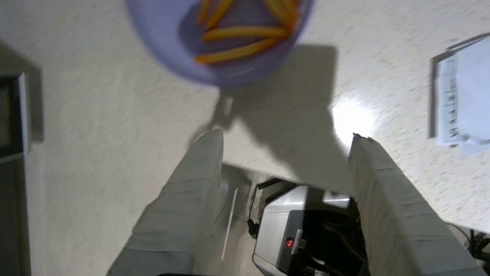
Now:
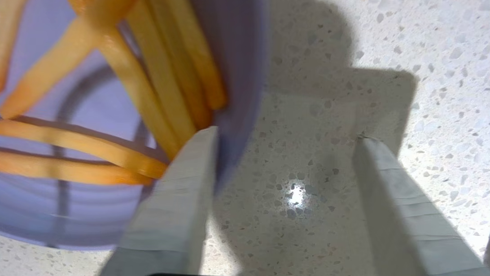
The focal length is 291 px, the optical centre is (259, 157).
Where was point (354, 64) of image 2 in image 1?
out of view
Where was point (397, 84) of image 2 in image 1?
out of view
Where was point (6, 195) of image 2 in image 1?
[180, 44]
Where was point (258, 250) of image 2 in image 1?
[304, 84]
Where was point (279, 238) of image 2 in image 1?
[317, 75]
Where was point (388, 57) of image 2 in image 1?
out of view
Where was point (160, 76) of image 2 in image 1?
out of view
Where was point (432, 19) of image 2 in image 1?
out of view
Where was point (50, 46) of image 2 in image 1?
out of view
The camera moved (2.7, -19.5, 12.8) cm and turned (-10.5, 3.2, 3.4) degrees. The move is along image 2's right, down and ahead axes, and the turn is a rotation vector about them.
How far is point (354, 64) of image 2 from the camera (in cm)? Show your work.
In image 1: out of view, so can't triangulate
Estimated depth ≈ 12.1 cm
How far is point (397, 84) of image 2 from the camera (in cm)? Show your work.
In image 1: out of view, so can't triangulate
Estimated depth ≈ 12.2 cm
